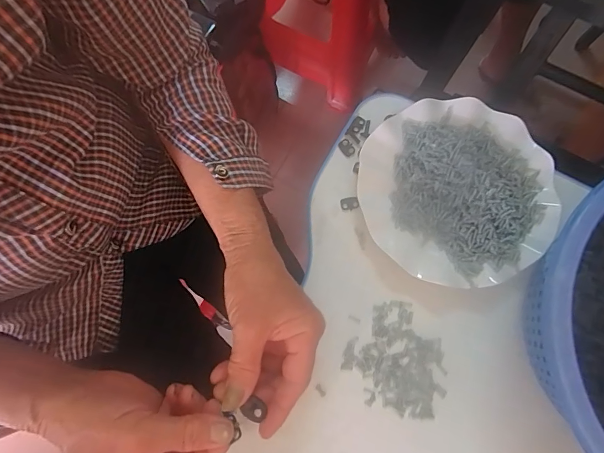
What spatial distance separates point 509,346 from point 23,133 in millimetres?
405

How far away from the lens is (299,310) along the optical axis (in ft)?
0.899

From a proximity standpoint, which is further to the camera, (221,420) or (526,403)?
(526,403)

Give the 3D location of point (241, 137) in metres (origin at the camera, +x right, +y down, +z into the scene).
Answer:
(-0.056, -0.082, 0.337)

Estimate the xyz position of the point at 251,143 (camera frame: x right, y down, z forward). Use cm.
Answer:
(-4.7, -7.7, 34.2)

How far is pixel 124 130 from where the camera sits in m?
0.338

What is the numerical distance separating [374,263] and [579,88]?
359 mm

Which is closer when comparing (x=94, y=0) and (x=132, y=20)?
(x=94, y=0)

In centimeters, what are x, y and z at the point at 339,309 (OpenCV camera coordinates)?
(3.6, 8.0, 35.5)

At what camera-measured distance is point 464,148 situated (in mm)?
356

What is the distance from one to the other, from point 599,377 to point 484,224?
143 millimetres

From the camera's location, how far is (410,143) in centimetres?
37.1

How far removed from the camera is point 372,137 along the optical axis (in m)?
0.367

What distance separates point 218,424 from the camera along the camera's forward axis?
260mm

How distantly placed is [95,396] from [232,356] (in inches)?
3.69

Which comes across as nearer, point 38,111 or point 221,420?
point 38,111

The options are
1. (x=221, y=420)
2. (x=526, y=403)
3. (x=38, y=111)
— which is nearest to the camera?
(x=38, y=111)

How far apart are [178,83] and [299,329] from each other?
23.5cm

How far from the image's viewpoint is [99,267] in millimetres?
363

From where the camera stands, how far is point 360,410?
33.2 cm

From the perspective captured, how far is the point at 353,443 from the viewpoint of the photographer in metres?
0.326

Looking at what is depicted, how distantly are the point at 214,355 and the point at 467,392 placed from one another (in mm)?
307

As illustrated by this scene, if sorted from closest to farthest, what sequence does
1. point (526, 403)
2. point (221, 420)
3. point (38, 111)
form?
1. point (38, 111)
2. point (221, 420)
3. point (526, 403)
